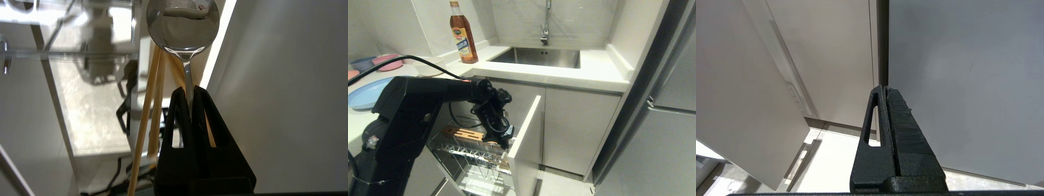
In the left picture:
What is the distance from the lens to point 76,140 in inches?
39.45

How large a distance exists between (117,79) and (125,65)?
8.2cm

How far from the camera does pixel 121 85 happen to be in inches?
32.85

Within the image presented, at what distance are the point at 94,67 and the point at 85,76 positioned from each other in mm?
61

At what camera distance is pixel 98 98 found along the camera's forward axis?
0.859m

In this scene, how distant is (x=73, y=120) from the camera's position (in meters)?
0.909

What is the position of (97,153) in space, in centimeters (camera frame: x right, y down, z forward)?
(-48.1, 32.9, 112.1)

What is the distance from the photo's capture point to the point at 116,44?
2.368 ft

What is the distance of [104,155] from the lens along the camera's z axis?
1.151m

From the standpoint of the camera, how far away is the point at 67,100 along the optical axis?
2.712 ft

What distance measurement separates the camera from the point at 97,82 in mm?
803

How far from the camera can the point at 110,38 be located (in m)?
0.693

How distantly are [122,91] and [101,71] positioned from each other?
13.6 cm

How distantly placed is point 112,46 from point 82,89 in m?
0.253

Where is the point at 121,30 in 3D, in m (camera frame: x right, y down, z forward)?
(-0.206, -0.280, 0.702)

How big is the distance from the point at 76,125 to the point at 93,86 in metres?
0.273

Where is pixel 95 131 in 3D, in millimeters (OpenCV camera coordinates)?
(-435, 168, 994)
